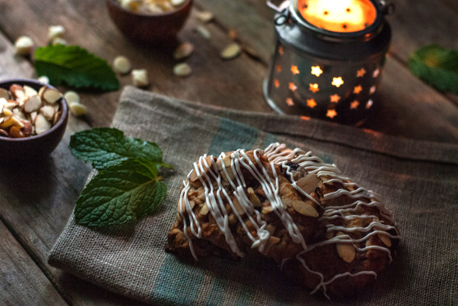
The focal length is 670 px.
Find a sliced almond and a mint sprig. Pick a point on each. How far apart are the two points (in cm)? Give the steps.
Sliced almond: pixel (345, 250), depth ≈ 35.2 cm
Mint sprig: pixel (117, 178), depth ≈ 38.0 cm
Offset across the image ≈ 13.1 cm
Depth offset = 38.0 - 35.2 = 2.8 cm
Distance = √(offset across the image² + depth offset²) = √(13.1² + 2.8²) = 13.4 cm
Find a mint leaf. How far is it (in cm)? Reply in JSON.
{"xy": [112, 148], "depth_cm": 40.0}
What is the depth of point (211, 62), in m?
0.511
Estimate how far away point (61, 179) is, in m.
0.411
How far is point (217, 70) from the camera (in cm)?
50.6
